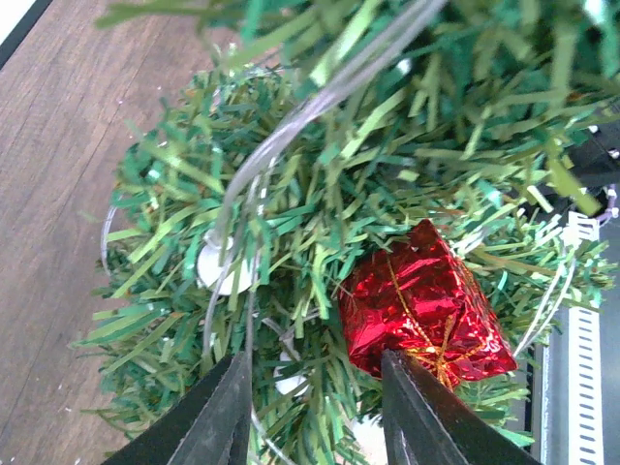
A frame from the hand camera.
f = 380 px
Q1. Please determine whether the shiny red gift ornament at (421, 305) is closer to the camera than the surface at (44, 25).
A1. Yep

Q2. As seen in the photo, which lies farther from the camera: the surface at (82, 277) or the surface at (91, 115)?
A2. the surface at (91, 115)

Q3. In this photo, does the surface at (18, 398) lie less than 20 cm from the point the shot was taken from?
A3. Nope

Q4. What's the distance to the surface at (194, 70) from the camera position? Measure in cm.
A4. Around 53.9 cm.

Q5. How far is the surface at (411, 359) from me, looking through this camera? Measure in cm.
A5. 8.5 cm or so.

